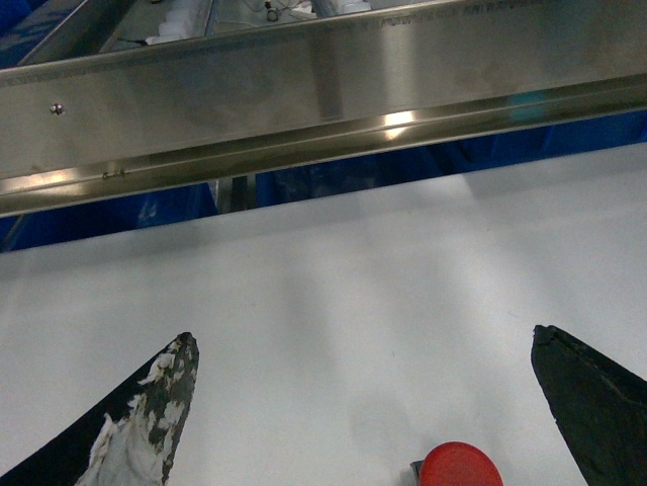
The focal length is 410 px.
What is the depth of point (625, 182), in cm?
37.8
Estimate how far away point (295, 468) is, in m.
0.256
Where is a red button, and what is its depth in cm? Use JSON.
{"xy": [455, 465], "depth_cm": 18.8}
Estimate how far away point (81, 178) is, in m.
0.288
